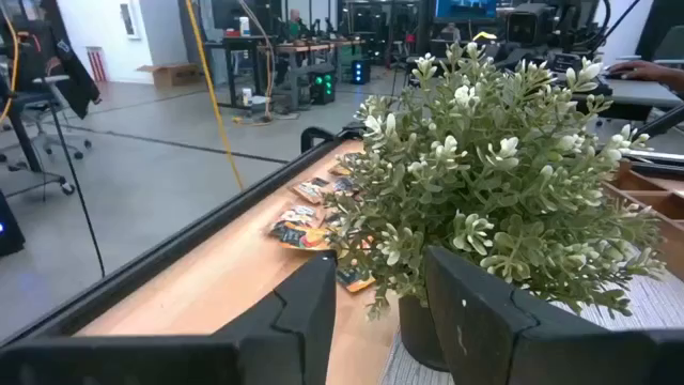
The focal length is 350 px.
Seen from the hand camera, aiming at the plant at 481,170 calls for a shift up.
Along the tool axis, the plant at 481,170 sits beyond the tool tip by 6.4 centimeters.
The side-to-side move that centers the gripper on the plant at 481,170 is 5.5 centimeters right.
